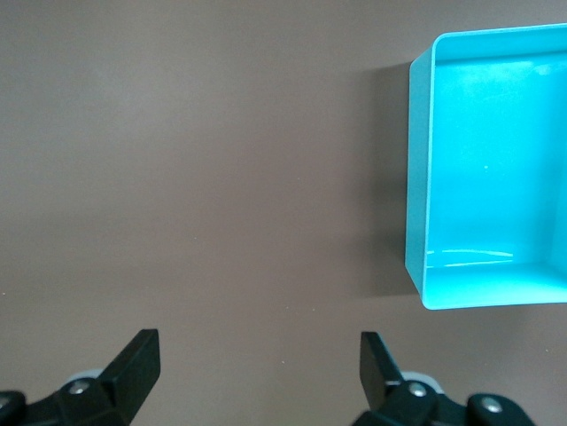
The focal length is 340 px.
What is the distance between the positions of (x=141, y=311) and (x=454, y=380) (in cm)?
53.9

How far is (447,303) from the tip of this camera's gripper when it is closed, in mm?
351

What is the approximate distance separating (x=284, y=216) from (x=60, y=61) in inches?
14.65

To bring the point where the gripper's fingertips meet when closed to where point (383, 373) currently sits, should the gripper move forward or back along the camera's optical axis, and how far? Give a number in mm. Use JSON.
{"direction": "back", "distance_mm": 50}

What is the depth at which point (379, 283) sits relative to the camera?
0.54 meters

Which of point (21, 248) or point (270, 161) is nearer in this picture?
point (270, 161)

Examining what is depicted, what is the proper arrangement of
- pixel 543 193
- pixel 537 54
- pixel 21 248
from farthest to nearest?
1. pixel 21 248
2. pixel 543 193
3. pixel 537 54

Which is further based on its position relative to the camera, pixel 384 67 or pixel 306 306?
pixel 306 306

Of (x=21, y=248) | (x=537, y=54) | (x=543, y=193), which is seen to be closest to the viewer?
(x=537, y=54)

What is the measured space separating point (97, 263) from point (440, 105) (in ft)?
1.83

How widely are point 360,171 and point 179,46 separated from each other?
29.8 cm

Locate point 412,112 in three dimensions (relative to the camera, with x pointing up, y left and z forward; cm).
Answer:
(13.6, -16.9, 45.5)

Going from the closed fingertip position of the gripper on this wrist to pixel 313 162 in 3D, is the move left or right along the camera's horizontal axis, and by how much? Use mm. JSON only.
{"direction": "right", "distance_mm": 50}

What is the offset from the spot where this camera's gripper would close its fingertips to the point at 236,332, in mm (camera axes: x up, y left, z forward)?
(-134, 71, 400)

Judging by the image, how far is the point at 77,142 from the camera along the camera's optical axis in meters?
0.49

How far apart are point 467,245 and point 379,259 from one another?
13.3 centimetres

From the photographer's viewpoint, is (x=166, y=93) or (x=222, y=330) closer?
(x=166, y=93)

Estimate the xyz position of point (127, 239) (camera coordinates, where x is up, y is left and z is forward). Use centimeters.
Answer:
(-3.8, 24.3, 52.4)

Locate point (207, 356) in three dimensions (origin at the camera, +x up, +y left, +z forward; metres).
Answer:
(-0.240, 0.132, 0.577)

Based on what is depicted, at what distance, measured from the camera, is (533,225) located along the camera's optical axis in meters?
0.50

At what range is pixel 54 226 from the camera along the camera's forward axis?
0.52m

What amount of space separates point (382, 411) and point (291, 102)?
428mm

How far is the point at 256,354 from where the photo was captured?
0.57 meters

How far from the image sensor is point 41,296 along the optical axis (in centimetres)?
55.2

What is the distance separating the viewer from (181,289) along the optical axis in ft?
1.79

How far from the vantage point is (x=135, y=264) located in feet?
1.75

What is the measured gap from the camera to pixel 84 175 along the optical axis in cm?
49.9
